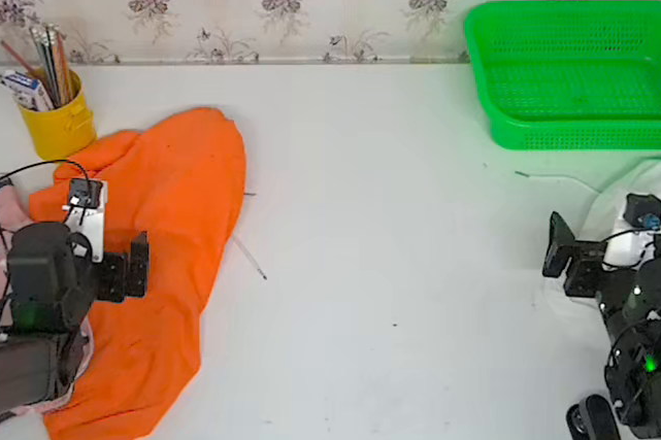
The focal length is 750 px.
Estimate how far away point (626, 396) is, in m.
0.717
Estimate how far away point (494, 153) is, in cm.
113.0
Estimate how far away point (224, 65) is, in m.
1.265
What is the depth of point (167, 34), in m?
1.227
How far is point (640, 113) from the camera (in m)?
1.172
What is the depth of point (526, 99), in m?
1.188
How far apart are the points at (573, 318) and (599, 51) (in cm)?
45.0
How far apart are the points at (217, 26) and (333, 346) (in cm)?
55.9
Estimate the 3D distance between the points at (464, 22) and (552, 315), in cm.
47.6
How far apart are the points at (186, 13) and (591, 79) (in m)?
0.658
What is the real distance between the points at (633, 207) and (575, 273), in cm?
10.1
